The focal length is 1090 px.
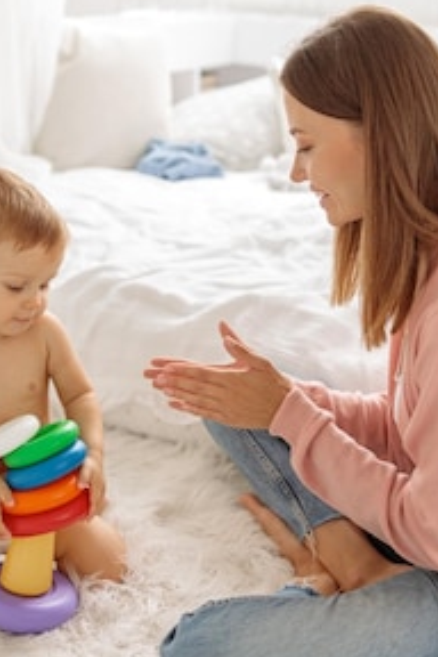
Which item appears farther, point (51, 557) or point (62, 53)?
point (62, 53)

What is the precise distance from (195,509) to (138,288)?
440 millimetres

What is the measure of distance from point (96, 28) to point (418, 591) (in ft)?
8.01

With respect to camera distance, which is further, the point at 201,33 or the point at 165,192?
the point at 201,33

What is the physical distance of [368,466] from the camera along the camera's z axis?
4.03ft

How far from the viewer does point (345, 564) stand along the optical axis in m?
1.47

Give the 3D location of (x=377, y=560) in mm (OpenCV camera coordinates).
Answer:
(210, 306, 1468)

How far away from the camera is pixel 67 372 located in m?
1.54

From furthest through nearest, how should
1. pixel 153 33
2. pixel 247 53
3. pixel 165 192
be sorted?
pixel 247 53
pixel 153 33
pixel 165 192

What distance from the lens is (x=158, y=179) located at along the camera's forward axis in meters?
3.01

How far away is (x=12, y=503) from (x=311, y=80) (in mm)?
624

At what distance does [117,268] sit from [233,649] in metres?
1.02

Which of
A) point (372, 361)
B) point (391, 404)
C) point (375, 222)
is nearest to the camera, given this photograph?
point (375, 222)

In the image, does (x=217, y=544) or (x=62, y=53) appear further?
(x=62, y=53)

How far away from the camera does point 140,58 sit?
3.25 m

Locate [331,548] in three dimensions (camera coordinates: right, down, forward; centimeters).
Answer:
(15, 30, 149)

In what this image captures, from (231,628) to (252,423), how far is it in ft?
0.77

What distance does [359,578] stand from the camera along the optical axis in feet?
4.76

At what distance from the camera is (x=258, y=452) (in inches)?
64.7

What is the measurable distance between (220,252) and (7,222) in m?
0.86

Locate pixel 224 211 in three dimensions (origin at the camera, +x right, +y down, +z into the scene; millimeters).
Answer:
(14, -280, 2583)

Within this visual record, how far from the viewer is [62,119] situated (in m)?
3.09

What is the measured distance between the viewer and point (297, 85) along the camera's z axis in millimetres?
1222
